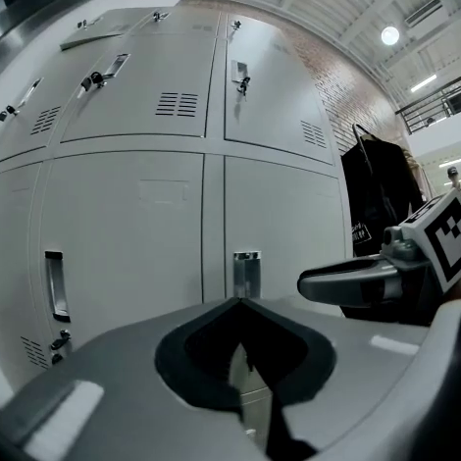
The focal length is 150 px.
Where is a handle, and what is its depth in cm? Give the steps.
Location: (245, 274)
Endpoints: (232, 274), (260, 274)
Span in pixels = 260 - 232 = 28 px
Physical span ~ 4.1 cm
Depth = focal length * physical span / span in pixels = 150 * 4.1 / 28 = 22.0 cm
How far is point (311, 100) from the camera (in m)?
0.31
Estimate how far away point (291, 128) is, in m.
0.27
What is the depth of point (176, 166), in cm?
19.6
